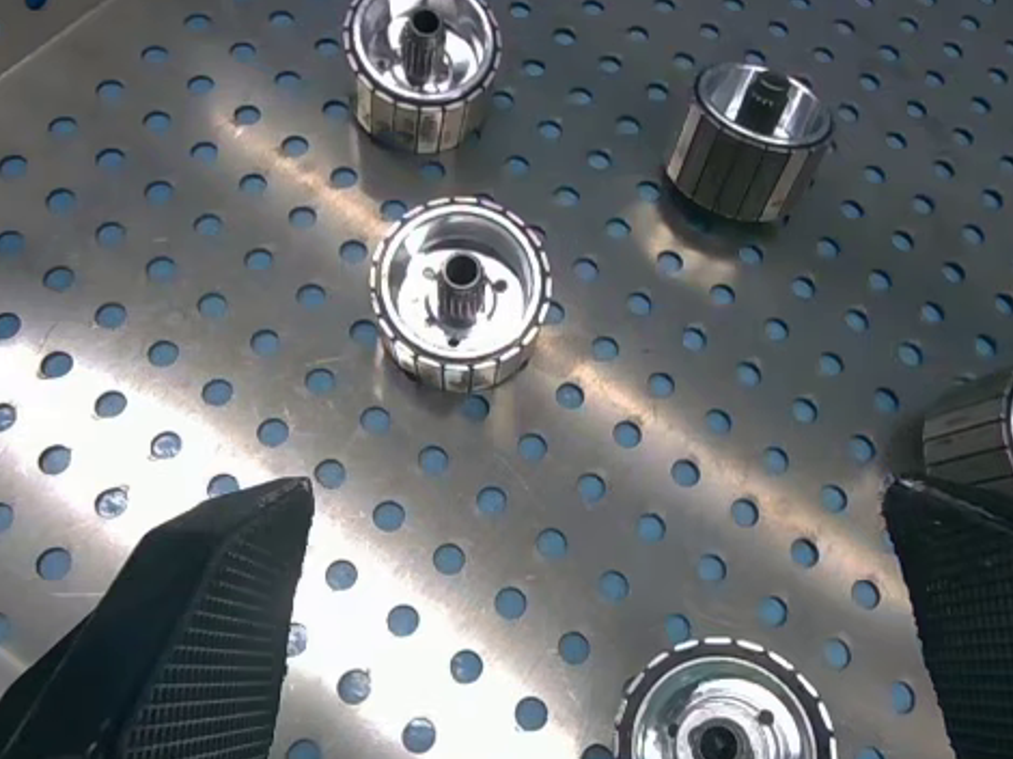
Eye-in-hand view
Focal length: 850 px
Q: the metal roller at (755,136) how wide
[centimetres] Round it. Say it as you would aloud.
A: Three centimetres.
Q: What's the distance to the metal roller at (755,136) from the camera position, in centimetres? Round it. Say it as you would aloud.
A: Twenty-one centimetres.
